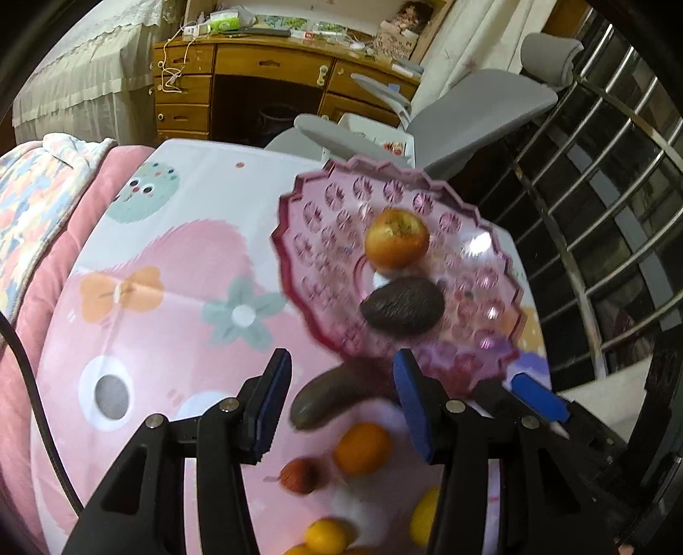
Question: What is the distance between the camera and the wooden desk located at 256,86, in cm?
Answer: 106.1

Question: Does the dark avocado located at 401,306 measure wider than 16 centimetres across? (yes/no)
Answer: No.

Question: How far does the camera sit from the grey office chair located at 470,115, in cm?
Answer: 44.3

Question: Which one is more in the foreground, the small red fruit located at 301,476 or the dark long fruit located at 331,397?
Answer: small red fruit

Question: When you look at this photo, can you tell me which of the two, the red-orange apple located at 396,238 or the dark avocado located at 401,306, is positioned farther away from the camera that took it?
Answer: red-orange apple

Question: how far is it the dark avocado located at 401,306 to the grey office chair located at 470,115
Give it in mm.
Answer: 523

